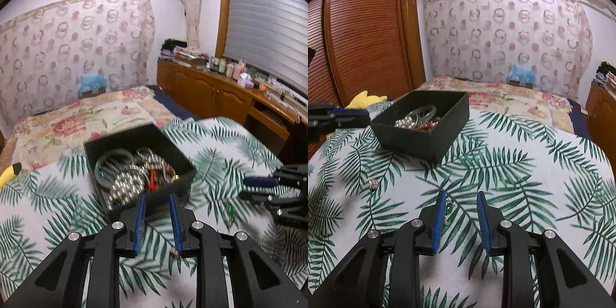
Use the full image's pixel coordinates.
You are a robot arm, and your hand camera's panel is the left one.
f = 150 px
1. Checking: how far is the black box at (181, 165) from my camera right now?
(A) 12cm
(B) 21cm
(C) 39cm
B
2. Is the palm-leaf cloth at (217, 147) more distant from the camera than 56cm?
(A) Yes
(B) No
B
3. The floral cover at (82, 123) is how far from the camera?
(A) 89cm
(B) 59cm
A
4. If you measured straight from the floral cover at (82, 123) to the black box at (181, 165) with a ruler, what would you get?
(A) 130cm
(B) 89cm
B
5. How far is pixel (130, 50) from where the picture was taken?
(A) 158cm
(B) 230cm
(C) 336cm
A
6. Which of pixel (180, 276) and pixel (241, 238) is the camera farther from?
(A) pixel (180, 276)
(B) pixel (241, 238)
A
